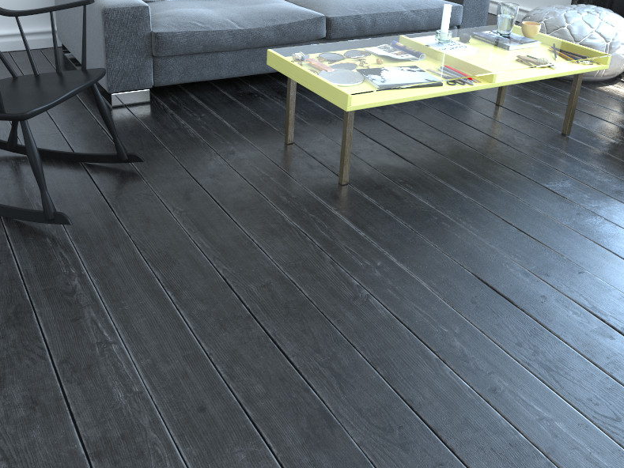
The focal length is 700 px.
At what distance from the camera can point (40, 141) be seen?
2842mm

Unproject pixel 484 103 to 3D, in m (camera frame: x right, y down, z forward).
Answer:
(0.89, -0.67, 3.57)

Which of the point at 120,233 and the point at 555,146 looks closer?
the point at 120,233

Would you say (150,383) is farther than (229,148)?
No

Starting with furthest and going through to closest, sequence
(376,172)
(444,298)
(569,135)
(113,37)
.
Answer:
1. (569,135)
2. (113,37)
3. (376,172)
4. (444,298)

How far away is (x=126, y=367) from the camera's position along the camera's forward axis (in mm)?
1735

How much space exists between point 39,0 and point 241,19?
1337 mm

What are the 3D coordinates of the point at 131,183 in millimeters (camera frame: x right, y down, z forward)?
(-671, -188, 2569)

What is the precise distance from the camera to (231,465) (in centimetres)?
151

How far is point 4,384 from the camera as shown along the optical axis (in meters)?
1.66

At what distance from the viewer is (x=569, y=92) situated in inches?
150

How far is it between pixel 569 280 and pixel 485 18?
2.47 metres

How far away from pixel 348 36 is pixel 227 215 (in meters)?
1.69

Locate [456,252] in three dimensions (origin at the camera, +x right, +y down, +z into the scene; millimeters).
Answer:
(465, 57, 2288)

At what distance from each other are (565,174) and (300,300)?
1.44 m

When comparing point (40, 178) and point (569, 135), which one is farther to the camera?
point (569, 135)

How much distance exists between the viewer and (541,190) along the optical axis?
2733mm

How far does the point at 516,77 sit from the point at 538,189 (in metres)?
0.47

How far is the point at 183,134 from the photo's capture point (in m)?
2.99

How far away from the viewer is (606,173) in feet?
9.54

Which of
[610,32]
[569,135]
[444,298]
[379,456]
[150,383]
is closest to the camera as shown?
[379,456]

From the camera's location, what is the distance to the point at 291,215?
243 centimetres

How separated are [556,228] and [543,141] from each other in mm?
835
